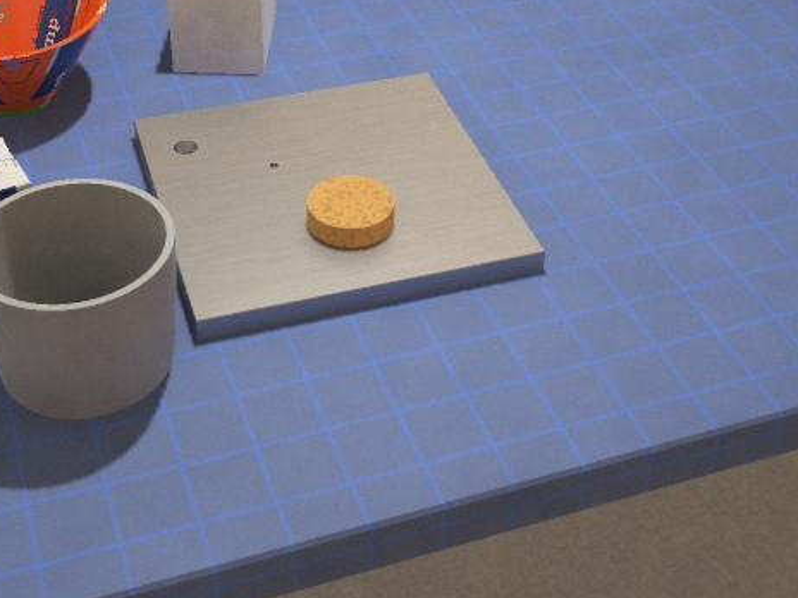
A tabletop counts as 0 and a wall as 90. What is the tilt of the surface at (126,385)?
83°
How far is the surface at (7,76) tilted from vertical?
30°
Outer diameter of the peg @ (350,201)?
45 mm
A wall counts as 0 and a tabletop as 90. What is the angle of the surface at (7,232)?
3°
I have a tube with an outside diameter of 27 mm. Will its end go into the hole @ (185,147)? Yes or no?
No
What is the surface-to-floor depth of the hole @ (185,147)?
8 mm
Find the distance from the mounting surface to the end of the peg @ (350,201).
12 mm
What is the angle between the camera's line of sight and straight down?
48°
